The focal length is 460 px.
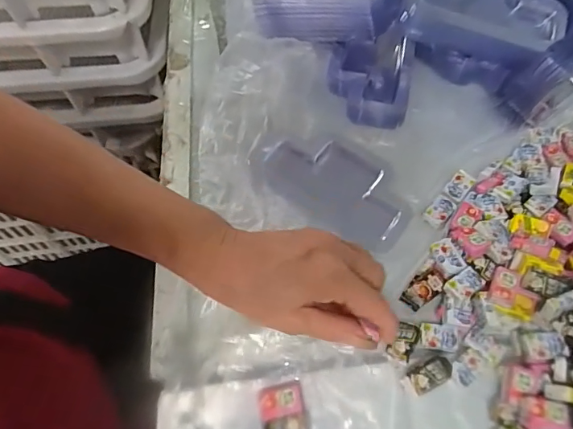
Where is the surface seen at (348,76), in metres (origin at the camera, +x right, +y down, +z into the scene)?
(0.058, -0.127, 0.421)

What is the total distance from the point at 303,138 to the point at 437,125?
0.407 ft

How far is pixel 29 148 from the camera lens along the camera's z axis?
0.280 meters

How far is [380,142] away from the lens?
406 millimetres

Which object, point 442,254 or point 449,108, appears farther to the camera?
point 449,108

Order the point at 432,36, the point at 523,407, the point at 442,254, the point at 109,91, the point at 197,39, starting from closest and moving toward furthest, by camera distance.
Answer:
the point at 523,407 < the point at 442,254 < the point at 432,36 < the point at 197,39 < the point at 109,91

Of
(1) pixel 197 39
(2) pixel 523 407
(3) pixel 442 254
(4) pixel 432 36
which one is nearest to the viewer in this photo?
(2) pixel 523 407

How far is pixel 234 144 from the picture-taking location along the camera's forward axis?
0.404 meters

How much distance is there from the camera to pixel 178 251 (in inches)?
11.09

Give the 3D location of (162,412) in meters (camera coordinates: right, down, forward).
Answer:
(-0.080, 0.129, 0.303)

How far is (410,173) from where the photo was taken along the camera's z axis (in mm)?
389

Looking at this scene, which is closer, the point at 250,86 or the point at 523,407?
the point at 523,407

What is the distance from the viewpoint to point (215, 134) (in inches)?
16.08

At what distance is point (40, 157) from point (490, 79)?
0.384 m

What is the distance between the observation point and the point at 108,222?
28.4 cm

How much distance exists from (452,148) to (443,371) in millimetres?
199

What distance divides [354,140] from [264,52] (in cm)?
13.5

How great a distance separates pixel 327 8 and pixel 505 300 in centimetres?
29.5

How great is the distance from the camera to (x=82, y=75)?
54.0cm

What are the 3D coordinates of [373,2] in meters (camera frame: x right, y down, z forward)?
(0.075, -0.183, 0.390)

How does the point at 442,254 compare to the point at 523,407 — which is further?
the point at 442,254

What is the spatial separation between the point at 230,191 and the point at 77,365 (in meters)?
0.178

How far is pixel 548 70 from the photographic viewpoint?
1.085ft
